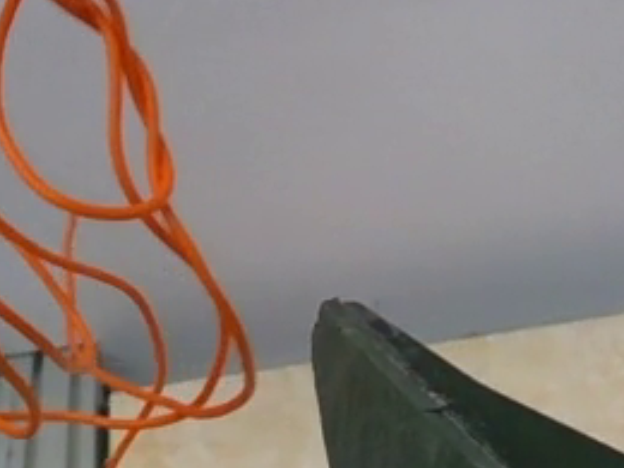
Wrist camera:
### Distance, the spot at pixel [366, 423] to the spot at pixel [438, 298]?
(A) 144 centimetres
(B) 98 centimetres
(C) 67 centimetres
C

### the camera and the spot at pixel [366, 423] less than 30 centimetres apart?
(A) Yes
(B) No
A

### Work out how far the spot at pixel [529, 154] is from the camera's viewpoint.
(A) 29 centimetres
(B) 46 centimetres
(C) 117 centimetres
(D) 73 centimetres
D

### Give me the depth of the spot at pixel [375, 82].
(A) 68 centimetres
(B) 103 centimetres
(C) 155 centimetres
A

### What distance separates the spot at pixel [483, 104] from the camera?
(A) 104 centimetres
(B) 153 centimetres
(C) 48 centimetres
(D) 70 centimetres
D

